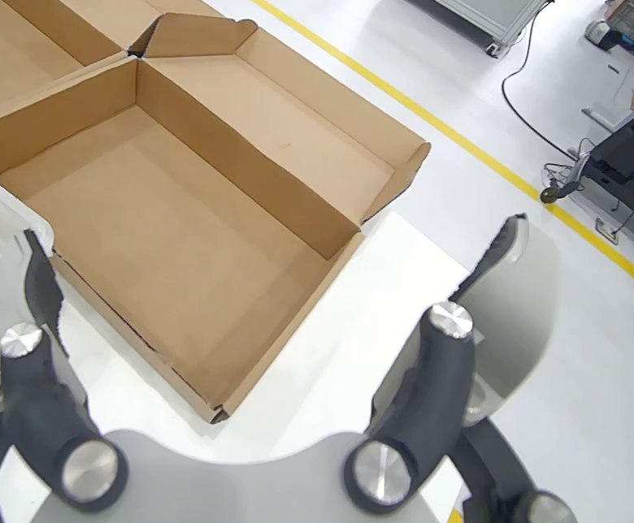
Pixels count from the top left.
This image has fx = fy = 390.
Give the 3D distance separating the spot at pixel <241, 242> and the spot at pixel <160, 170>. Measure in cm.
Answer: It's about 12.4cm.
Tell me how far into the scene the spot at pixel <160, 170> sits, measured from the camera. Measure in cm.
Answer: Somewhere near 40.7cm.
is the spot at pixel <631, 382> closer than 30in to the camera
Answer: no
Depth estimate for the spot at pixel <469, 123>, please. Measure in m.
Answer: Around 1.833m.
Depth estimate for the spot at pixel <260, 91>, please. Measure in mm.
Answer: 493mm, roughly.
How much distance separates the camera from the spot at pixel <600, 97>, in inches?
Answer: 102.0in from the camera.
